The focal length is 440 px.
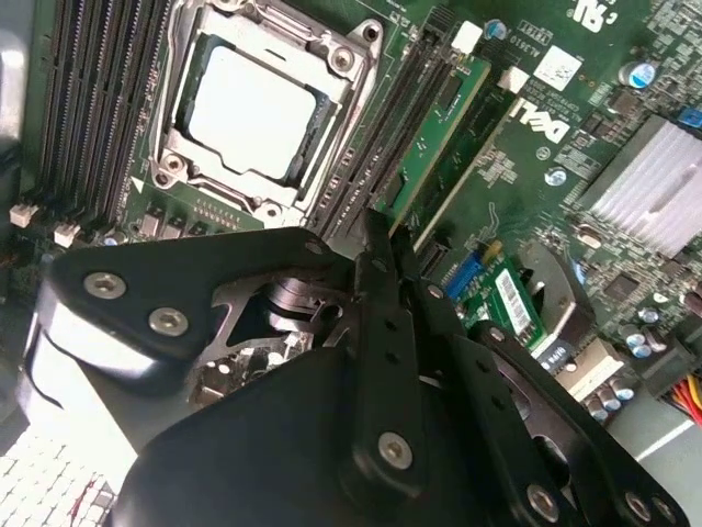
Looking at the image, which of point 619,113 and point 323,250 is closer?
point 323,250

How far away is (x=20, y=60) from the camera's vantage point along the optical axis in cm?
17.2

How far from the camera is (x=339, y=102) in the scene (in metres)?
0.17

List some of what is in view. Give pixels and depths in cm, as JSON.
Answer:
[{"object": "processor socket", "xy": [258, 110], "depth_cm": 17.0}]

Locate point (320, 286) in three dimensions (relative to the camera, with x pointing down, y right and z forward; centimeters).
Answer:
(0.7, -0.8, 11.8)

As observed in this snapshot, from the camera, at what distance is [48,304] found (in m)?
0.07

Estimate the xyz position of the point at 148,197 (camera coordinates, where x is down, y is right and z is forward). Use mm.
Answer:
(-29, -93, 201)

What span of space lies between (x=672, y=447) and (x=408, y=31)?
0.22m

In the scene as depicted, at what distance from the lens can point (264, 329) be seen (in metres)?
0.11

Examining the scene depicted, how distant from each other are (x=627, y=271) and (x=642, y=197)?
0.04 metres

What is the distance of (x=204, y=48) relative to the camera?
16.2cm

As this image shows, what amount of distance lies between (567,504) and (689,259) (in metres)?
0.17

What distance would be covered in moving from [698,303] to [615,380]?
5.7cm

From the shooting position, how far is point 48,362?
0.07 metres

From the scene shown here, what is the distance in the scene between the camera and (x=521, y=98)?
166 millimetres

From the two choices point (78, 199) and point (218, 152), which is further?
point (78, 199)

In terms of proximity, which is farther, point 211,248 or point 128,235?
point 128,235

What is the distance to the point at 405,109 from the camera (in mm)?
169
